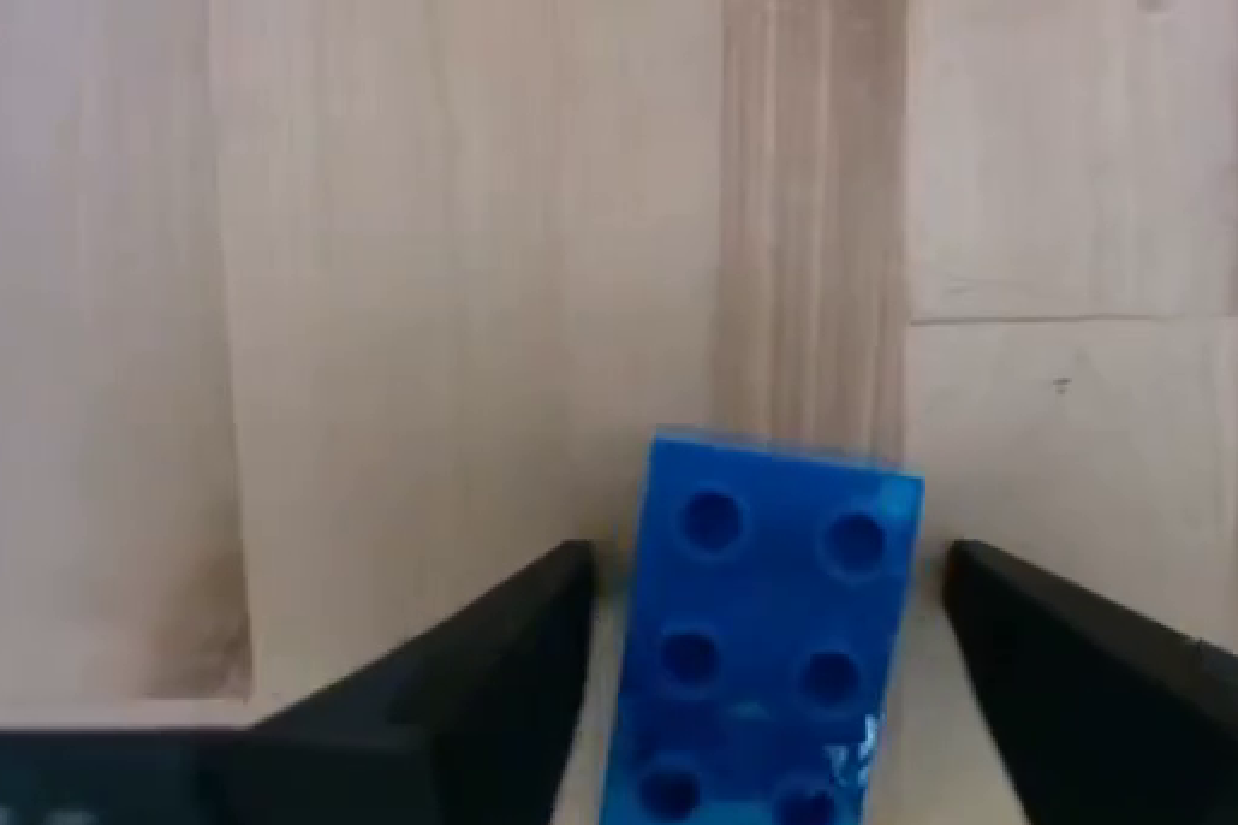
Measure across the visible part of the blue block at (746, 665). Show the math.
True size ≈ 2.9 cm
Edge pixels: (625, 646), (886, 687)
Apparent size = √((886 − 625)² + (687 − 646)²) = 264 px
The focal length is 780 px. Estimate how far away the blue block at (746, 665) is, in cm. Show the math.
Distance = focal length × true size ÷ apparent size = 780 × 2.9 ÷ 264 = 8.6 cm
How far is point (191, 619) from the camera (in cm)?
10.5
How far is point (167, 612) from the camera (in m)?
0.105
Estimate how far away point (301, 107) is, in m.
0.099
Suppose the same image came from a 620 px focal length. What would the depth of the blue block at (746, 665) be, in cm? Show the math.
Distance = focal length × true size ÷ apparent size = 620 × 2.9 ÷ 264 = 6.8 cm
